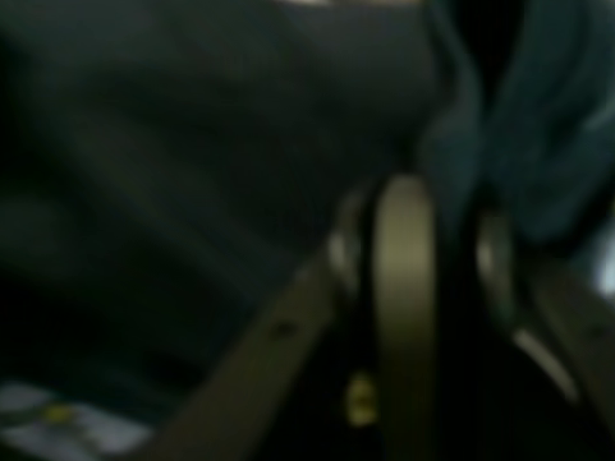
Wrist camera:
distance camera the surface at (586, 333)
The depth is 7.9 cm.
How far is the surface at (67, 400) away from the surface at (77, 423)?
Estimated: 0.8 cm.
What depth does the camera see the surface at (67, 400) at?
23.3 cm or so.
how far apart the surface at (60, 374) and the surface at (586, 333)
I'd say 18.7 cm.
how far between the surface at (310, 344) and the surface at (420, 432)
Looks like 2.4 cm.
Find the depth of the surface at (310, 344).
Maybe 8.4 cm.
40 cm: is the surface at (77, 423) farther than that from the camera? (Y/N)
N
